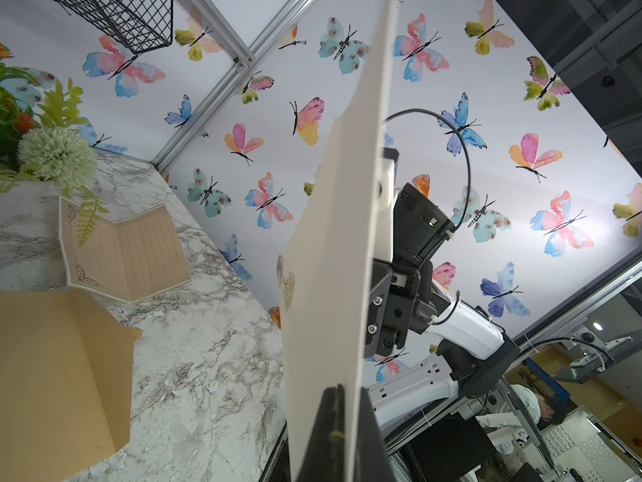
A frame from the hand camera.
camera distance difference point (225, 119) vs point (222, 400): 13.6 inches.
point (409, 137) depth estimate: 28.4 inches.
point (285, 205) distance from viewpoint: 32.3 inches.
point (165, 124) distance from viewpoint: 30.9 inches.
distance camera to point (194, 332): 21.5 inches.
viewer distance to point (228, 400): 19.8 inches.
